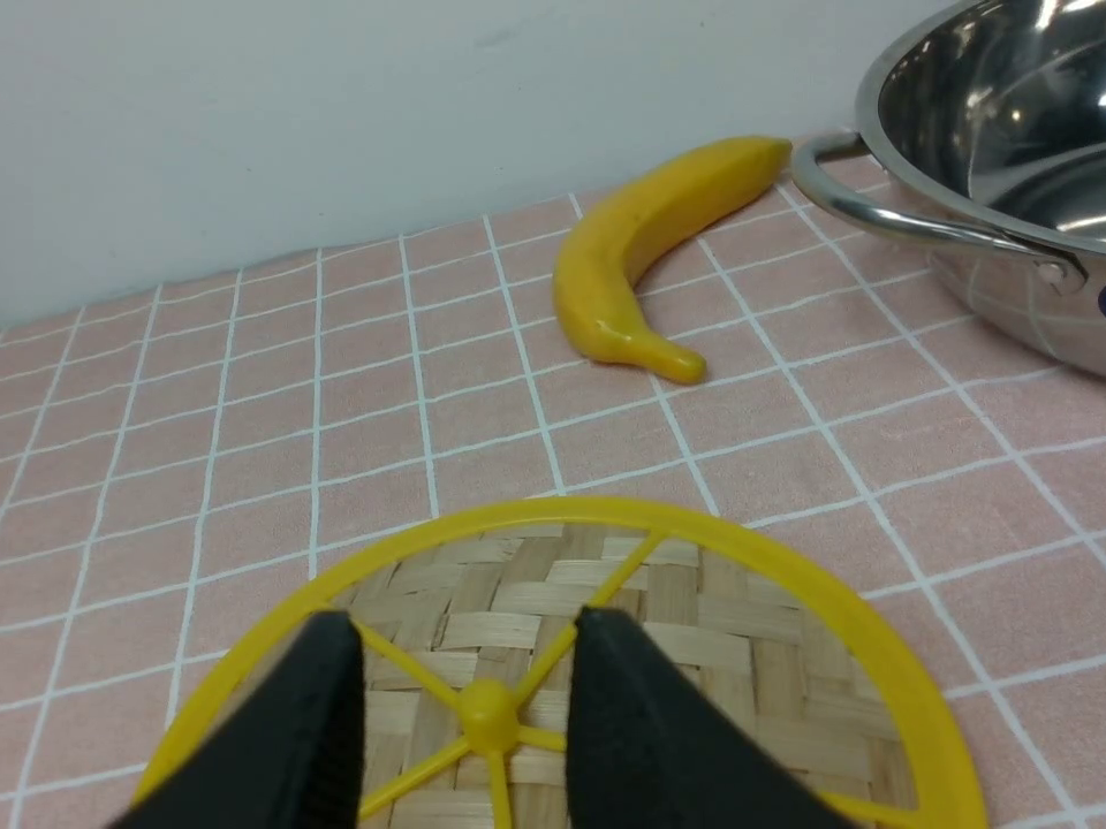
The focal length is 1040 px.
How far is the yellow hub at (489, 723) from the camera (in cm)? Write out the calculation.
Actual span ≈ 1.8 cm
Opposite edges: (482, 678), (494, 752)
Span in pixels = √((494 − 482)² + (752 − 678)²) = 75 px
Depth = focal length × actual span ÷ span in pixels = 1040 × 1.8 ÷ 75 = 25.0 cm
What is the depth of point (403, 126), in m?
0.507
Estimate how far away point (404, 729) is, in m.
0.267
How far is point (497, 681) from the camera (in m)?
0.267
